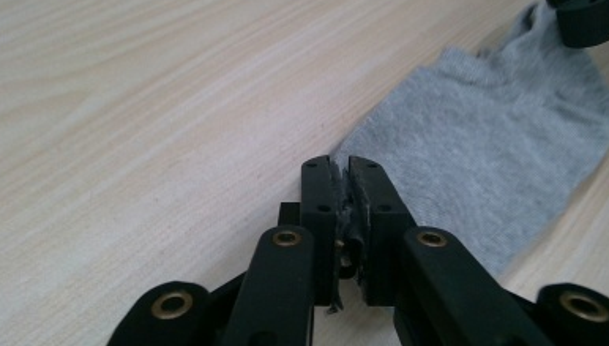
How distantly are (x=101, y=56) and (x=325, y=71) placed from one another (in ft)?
0.370

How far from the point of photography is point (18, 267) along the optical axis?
0.121 meters

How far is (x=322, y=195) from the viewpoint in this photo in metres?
0.084

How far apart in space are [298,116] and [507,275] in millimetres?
105

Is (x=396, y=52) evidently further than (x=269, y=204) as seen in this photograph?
Yes

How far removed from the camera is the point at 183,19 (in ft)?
0.617

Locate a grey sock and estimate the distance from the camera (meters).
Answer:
(486, 161), 0.131 meters

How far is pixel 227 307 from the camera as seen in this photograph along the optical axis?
6.5cm

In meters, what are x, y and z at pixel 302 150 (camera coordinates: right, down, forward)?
(-0.001, -0.010, 0.151)

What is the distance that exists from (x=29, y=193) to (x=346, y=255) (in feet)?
0.419

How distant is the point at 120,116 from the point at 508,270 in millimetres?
170

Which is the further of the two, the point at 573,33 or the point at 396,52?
the point at 396,52

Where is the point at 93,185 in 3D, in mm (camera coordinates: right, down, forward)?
(-84, 5, 137)

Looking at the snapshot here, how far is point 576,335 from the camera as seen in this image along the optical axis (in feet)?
0.159

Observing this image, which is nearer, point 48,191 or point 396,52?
point 48,191

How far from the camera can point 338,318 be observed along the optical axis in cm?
11.9

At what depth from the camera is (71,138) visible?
14.7 cm

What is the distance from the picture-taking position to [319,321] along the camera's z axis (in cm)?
11.8
